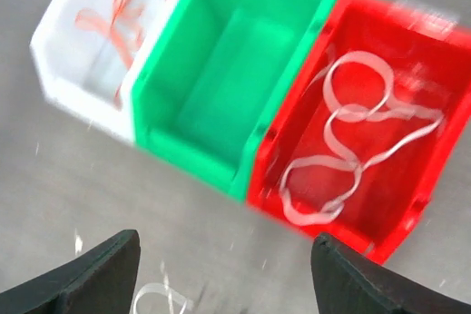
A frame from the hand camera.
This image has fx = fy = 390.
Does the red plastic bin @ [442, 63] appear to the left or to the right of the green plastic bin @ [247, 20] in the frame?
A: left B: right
B
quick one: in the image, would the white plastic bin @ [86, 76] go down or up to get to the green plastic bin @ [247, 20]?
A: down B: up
B
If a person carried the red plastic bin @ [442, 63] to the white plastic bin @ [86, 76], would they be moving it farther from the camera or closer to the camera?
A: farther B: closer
A
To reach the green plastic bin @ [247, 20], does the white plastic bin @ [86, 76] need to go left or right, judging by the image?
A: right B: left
A
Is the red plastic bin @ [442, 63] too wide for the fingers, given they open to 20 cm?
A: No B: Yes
A
